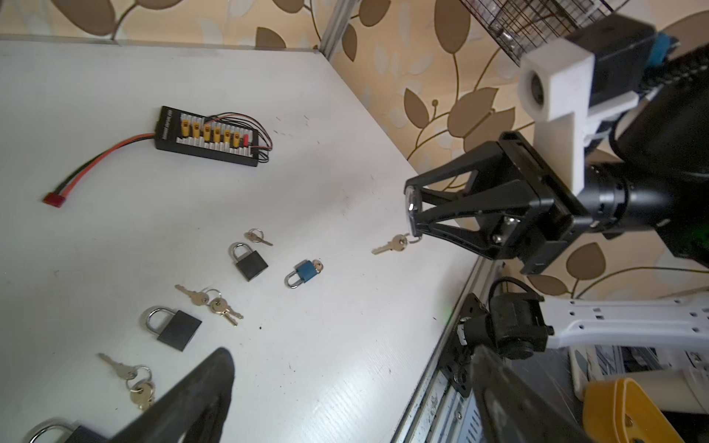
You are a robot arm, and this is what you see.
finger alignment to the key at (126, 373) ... 22 centimetres left and 14 centimetres down
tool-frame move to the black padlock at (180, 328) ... 19 centimetres left, 13 centimetres down and 13 centimetres forward
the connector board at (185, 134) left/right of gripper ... Left
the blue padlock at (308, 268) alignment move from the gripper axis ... 7 centimetres left and 14 centimetres down
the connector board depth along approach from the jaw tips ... 33 centimetres
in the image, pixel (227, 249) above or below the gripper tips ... Above
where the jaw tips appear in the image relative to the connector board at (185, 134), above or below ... Below
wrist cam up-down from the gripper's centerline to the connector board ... 3 centimetres up
